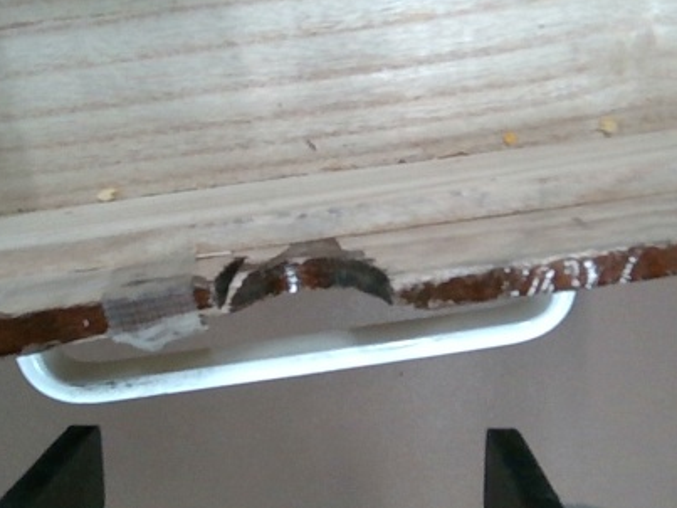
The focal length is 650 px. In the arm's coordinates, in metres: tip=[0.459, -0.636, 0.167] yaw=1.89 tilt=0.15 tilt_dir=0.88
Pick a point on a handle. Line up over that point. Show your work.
Handle: at (296, 354)
Where the gripper would land: (290, 360)
Offset right in the image ~ 0.002 m
Offset up in the image ~ 0.014 m
Image right, in the arm's axes = (cos(yaw), sin(yaw)) = (cos(1.89), sin(1.89)) = (-0.314, 0.949)
Image up, in the arm's axes = (-sin(yaw), cos(yaw)) = (-0.949, -0.314)
Move = offset right * image right + offset up * image up = 0.002 * (-0.314, 0.949) + 0.014 * (-0.949, -0.314) = (-0.014, -0.002) m
Goal = tip + move = (0.459, -0.636) + (-0.014, -0.002) = (0.445, -0.638) m
Length of the move = sqrt((-0.014)**2 + (-0.002)**2) = 0.014 m
Lined up already (within 0.02 m)? 0.014 < 0.02, so yes
